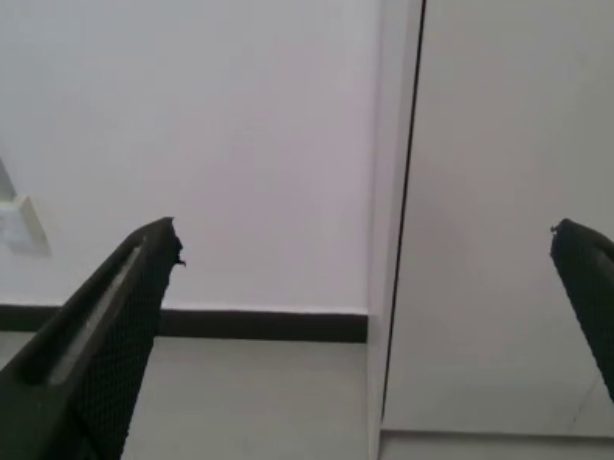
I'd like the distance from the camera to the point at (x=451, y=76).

approximately 30.2 centimetres

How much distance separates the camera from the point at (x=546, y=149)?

approximately 32.7 centimetres

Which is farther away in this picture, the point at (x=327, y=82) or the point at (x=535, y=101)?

the point at (x=327, y=82)

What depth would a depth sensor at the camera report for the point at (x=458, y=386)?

approximately 48.5 centimetres

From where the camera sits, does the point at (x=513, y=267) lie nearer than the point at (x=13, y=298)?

yes

